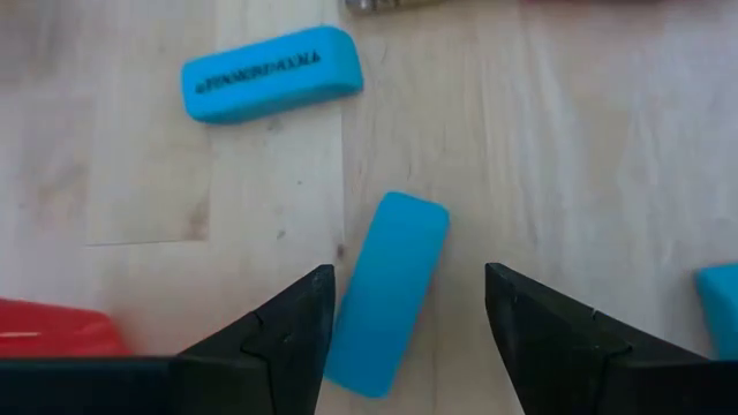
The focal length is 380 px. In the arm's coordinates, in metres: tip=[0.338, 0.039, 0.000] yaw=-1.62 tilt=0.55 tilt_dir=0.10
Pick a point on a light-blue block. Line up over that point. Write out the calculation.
Light-blue block: at (386, 289)
Going straight down, the gripper lands at: (406, 277)
Offset right in the image ≈ -0.006 m
Offset up in the image ≈ -0.003 m
Image right, in the arm's axes = (cos(yaw), sin(yaw)) = (cos(-1.62), sin(-1.62)) = (-0.049, -0.999)
Image up, in the arm's axes = (-sin(yaw), cos(yaw)) = (0.999, -0.049)
Move = offset right · image right + offset up · image up = -0.006 · (-0.049, -0.999) + (-0.003) · (0.999, -0.049) = (-0.003, 0.006) m
Target = tip + move = (0.338, 0.039) + (-0.003, 0.006) = (0.335, 0.045) m
Distance to move = √((-0.003)² + 0.006²) = 0.007 m
Lined up before moving (within 0.02 m)? 0.007 < 0.02, so yes
